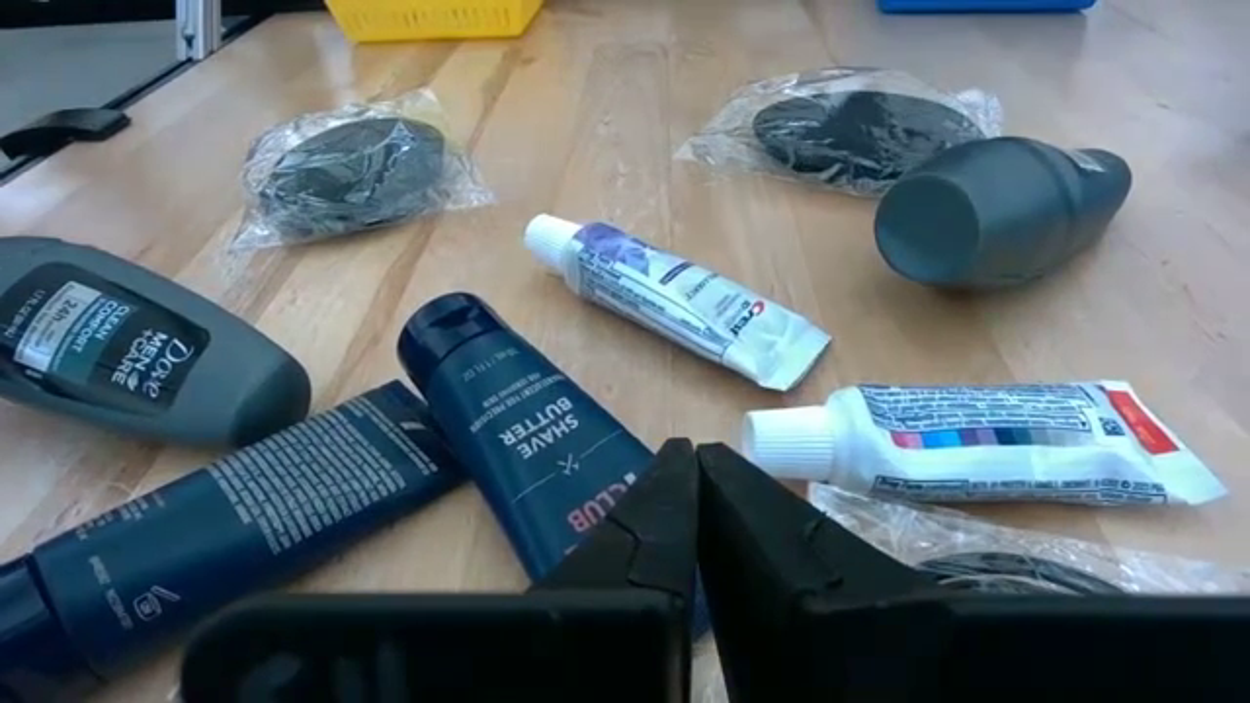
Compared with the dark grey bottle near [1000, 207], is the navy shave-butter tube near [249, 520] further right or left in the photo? left
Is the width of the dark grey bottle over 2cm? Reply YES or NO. YES
